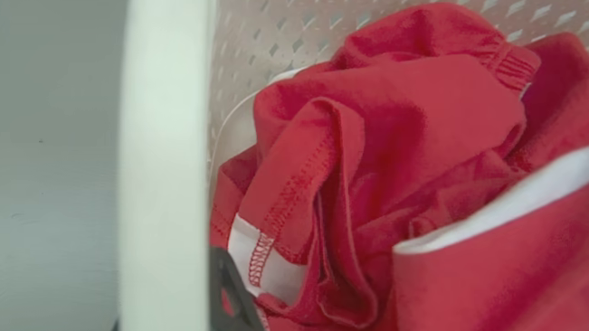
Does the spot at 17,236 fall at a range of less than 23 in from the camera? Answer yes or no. yes
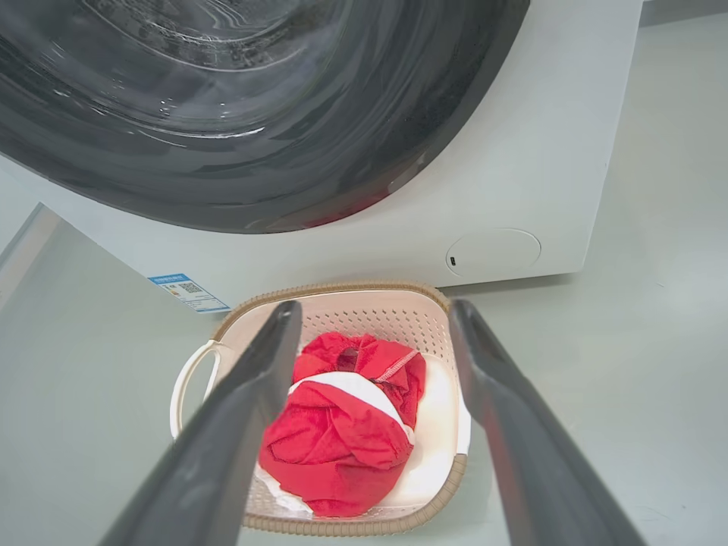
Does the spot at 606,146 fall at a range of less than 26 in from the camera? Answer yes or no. yes
